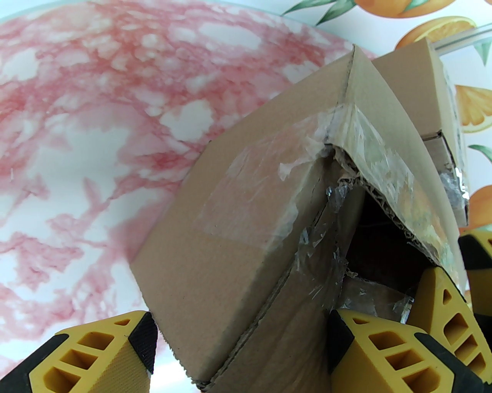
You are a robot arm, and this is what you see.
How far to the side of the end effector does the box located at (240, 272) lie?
The lateral offset of the box located at (240, 272) from the gripper fingertips is 0.5 cm to the right.
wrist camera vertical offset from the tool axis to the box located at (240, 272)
On the wrist cam picture, the box located at (240, 272) is away from where the fingers aim, vertically, by 3.3 cm up.
